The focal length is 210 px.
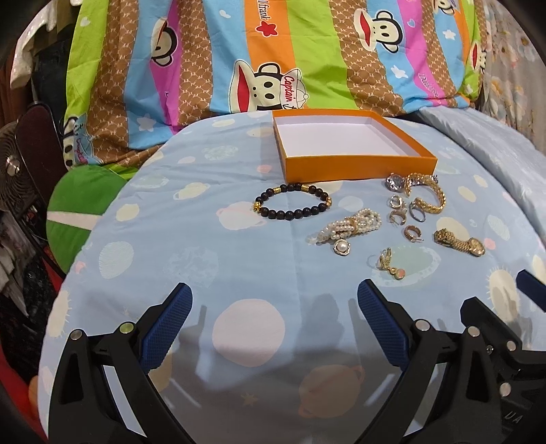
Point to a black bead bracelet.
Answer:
(292,204)

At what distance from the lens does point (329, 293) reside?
13.4 centimetres

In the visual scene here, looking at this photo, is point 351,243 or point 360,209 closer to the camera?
point 351,243

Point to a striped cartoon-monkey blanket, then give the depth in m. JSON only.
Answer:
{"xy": [273, 51], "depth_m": 0.446}

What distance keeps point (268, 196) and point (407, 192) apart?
15.3cm

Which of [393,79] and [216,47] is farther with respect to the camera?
[393,79]

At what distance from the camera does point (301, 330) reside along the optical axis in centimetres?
11.7

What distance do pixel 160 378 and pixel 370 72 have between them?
74.4 cm

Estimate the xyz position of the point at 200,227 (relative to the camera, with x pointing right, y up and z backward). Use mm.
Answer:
(-67, -5, -188)

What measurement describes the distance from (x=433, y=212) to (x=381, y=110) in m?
0.444

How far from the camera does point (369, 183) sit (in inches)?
8.50

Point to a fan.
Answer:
(10, 164)

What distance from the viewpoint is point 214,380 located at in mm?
95

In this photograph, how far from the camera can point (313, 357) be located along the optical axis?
0.104m

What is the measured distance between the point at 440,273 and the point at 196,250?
206 mm

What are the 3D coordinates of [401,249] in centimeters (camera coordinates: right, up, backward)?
(10.7, -2.3, -15.1)

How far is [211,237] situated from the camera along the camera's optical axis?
178 millimetres

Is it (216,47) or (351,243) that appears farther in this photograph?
(216,47)

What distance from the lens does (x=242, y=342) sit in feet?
0.373

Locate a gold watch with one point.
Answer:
[460, 241]

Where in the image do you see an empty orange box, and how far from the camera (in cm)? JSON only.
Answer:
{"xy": [358, 166], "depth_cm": 21.0}

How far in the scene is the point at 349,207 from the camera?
18.8 cm

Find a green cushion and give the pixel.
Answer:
[73, 212]
